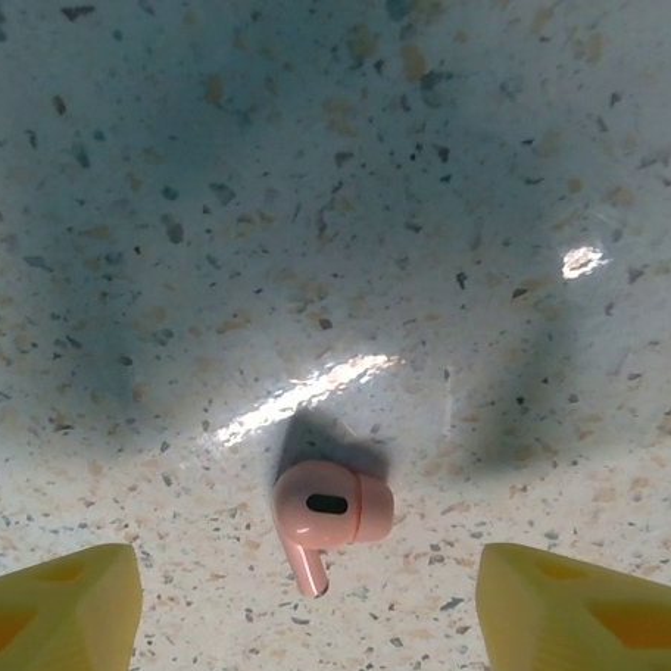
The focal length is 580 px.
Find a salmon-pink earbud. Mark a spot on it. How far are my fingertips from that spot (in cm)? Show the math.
Where the fingertips would meet: at (307, 573), depth: about 9.3 cm
Salmon-pink earbud: at (331, 512), depth: about 9.6 cm
Forward = object depth - fingertip depth = 9.6 - 9.3 = 0.3 cm
Right of the fingertips: about 0.4 cm
Down from the fingertips: about -0.9 cm
Total distance = sqrt(forward^2 + right^2 + down^2) = sqrt(0.3^2 + 0.4^2 + (-0.9)^2) = 1.0 cm
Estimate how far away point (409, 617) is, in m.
0.126
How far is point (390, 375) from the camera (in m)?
0.096
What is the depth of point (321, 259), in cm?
8.7
